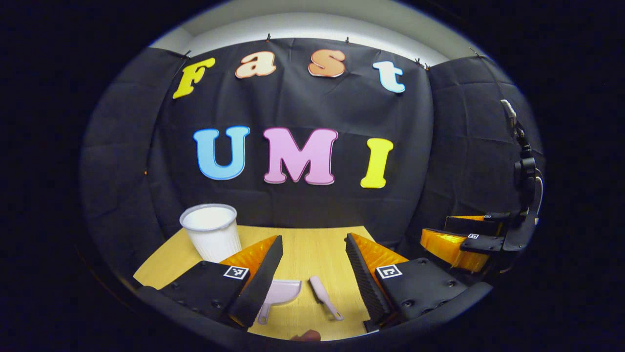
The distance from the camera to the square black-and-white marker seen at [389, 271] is 6.5 cm.
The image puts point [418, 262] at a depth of 6.6 cm.
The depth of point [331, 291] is 29.0 cm.
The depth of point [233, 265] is 8.2 cm.
